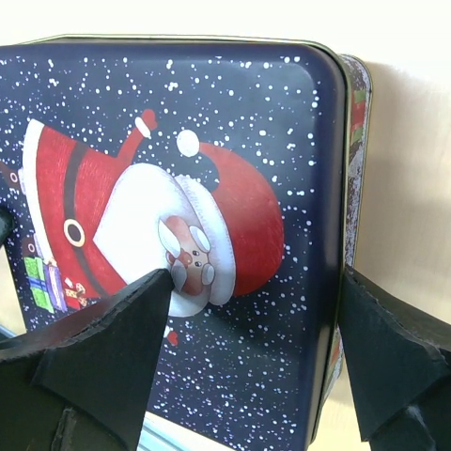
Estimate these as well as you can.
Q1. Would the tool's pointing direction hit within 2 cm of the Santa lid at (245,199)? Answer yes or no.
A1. No

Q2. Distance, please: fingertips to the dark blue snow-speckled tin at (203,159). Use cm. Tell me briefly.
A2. The dark blue snow-speckled tin at (203,159) is located 5.1 cm from the end effector's fingertips.

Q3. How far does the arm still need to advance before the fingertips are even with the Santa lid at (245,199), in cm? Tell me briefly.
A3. The axial distance from the jaws to the Santa lid at (245,199) is 0.5 cm.

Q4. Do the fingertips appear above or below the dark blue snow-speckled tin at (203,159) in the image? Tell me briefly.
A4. The fingertips appear below the dark blue snow-speckled tin at (203,159) in the image.

